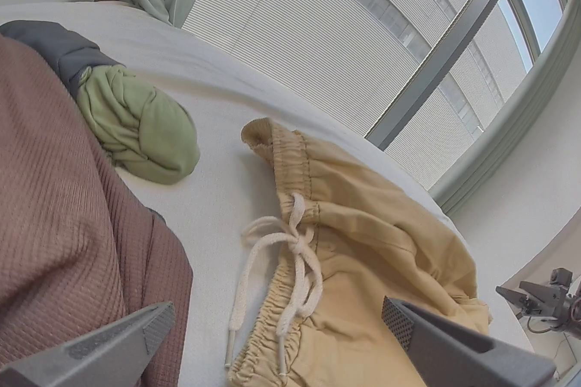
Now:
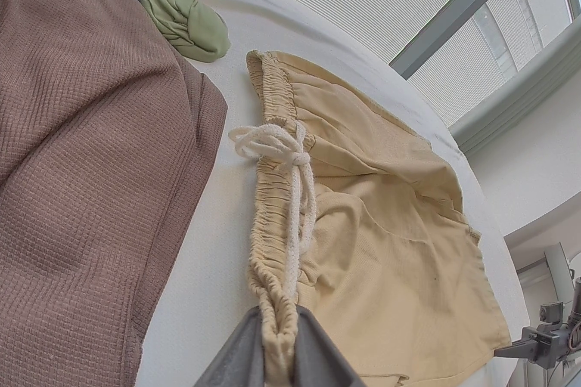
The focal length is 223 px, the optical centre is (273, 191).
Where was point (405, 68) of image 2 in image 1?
[381, 140]
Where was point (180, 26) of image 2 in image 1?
[129, 133]
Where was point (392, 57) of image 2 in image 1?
[367, 130]
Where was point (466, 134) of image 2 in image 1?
[444, 195]
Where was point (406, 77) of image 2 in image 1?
[383, 148]
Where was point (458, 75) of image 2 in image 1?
[430, 140]
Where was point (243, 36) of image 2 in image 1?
[218, 132]
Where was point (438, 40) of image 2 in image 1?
[410, 110]
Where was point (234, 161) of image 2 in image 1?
[210, 378]
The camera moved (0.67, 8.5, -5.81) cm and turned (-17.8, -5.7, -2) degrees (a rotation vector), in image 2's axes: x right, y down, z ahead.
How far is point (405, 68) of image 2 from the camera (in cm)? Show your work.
Match in image 1: (381, 140)
Lens distortion: too large to triangulate
Depth ≈ 113.9 cm
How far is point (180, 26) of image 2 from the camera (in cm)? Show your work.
Match in image 1: (129, 133)
Lens distortion: too large to triangulate
Depth ≈ 19.7 cm
